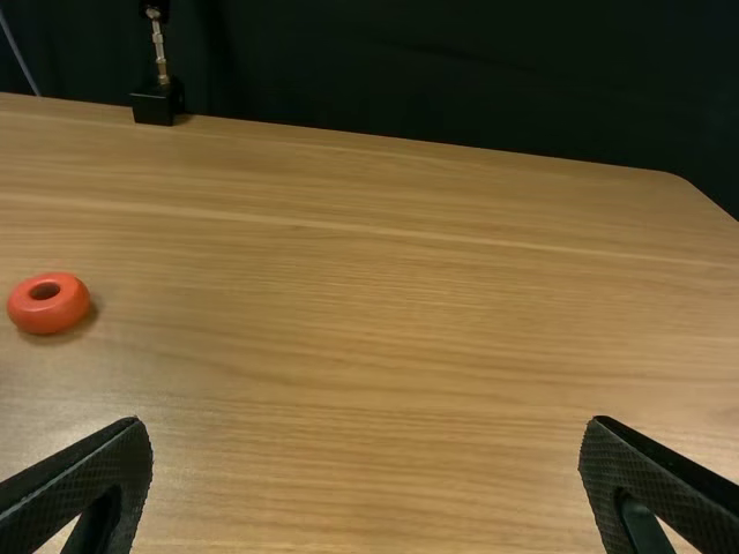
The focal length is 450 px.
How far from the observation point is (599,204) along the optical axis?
51.6 centimetres

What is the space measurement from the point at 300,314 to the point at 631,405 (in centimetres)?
22.8

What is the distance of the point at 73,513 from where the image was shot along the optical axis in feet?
0.238

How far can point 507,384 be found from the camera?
0.291 m

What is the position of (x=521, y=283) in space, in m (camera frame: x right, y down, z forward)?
(0.135, 0.004, 0.379)

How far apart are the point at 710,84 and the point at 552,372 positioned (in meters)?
0.570

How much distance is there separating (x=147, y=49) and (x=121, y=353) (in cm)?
52.7

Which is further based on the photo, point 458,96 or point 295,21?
point 458,96

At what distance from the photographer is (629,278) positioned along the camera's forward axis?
16.01 inches

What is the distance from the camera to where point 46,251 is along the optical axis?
338 mm

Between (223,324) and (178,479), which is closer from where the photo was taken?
(178,479)

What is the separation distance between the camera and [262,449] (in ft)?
0.773

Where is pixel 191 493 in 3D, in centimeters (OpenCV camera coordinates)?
(-8.2, 10.3, 21.4)

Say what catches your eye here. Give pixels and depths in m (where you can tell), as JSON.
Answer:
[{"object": "tabletop", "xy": [382, 254], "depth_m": 0.387}, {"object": "orange ring", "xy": [49, 304]}]

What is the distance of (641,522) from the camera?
7.9cm

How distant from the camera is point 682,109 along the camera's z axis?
630mm

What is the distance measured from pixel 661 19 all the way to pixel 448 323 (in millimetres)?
542

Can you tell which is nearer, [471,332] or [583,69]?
[471,332]
